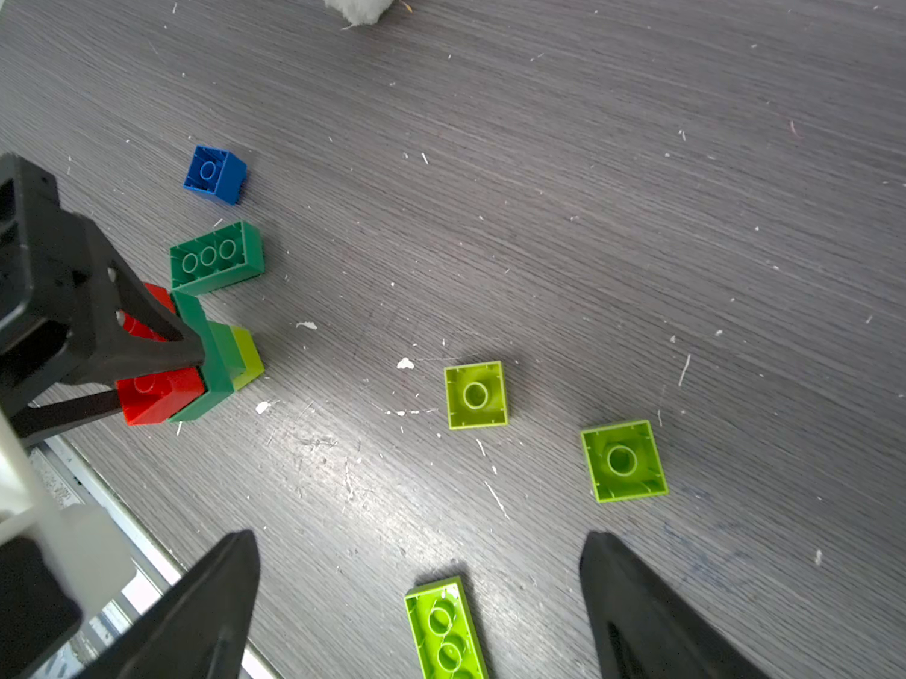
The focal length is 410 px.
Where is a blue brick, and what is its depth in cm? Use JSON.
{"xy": [217, 171], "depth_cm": 29.9}
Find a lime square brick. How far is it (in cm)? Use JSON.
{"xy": [626, 474], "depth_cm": 19.2}
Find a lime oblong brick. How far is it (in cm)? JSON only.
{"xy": [438, 612], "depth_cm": 22.1}
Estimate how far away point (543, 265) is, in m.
0.24
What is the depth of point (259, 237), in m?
0.29
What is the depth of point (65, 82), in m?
0.39
